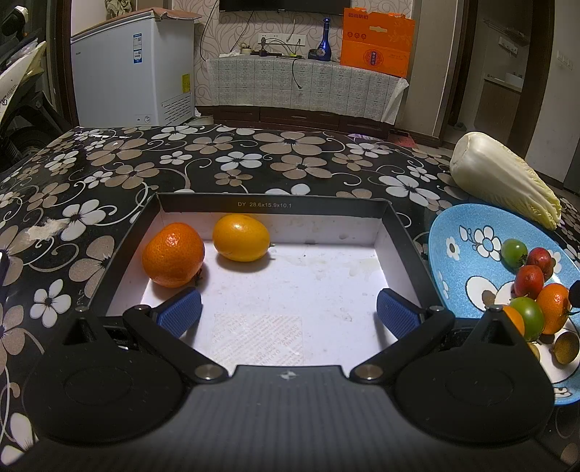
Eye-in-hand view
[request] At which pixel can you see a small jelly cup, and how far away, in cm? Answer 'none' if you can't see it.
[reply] none
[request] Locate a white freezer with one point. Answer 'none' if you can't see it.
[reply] (134, 76)
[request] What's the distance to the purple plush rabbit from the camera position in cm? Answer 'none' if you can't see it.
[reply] none
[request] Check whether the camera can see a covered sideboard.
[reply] Yes
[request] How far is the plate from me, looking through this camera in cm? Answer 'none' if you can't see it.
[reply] 19.2 cm
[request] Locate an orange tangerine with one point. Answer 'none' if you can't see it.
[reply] (173, 255)
